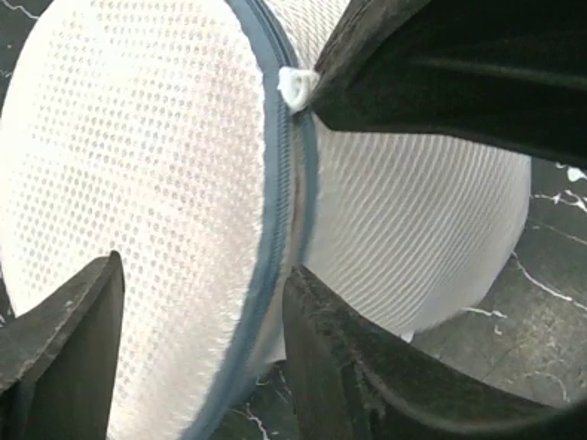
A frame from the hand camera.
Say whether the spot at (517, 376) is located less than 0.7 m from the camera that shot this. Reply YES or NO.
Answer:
YES
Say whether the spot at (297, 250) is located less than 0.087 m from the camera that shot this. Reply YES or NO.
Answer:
NO
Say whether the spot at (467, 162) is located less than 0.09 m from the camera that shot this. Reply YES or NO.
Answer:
NO
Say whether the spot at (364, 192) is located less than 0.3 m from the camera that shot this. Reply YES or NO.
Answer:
YES
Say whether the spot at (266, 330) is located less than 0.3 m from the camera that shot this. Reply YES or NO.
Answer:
YES
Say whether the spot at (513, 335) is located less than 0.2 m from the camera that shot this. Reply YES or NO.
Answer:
NO
